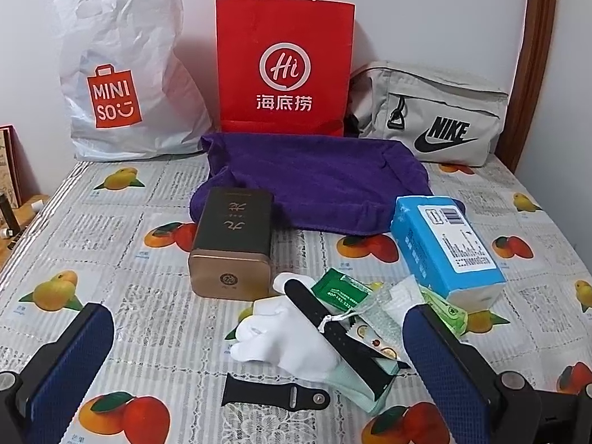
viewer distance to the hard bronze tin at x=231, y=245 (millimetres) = 337
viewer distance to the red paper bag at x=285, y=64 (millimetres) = 541
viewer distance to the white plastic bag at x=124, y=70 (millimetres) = 460
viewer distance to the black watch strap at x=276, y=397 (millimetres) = 270
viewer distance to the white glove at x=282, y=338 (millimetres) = 271
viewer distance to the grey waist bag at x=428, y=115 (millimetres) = 569
